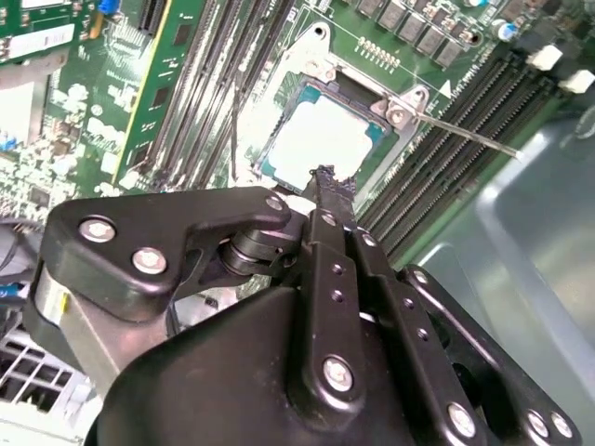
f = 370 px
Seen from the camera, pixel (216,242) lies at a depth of 101 millimeters.
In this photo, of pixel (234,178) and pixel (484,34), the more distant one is pixel (234,178).
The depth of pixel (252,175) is 201 millimeters.
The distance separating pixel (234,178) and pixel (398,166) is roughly 89 millimeters.
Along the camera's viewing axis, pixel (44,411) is 224 millimeters out.
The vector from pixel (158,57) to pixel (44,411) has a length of 222 millimeters.
